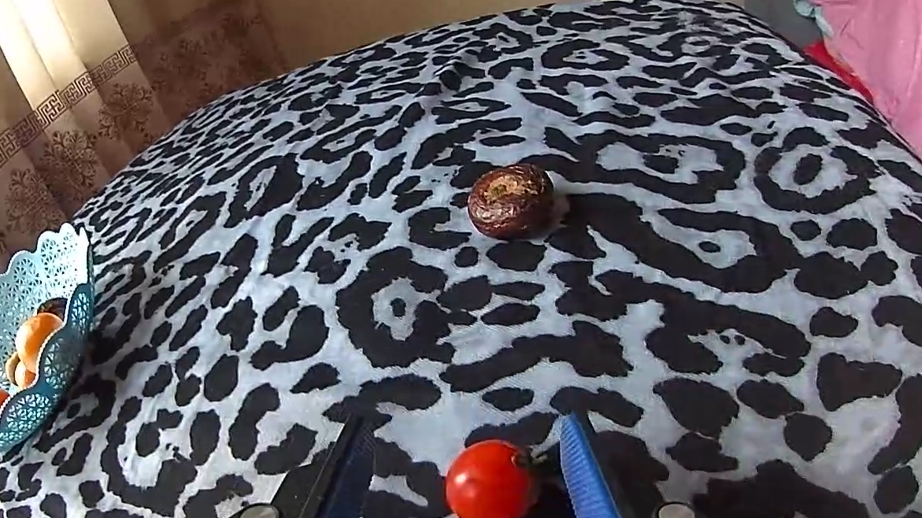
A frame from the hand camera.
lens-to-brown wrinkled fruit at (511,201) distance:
0.211m
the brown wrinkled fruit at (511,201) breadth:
0.041m
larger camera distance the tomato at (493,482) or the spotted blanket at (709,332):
The spotted blanket
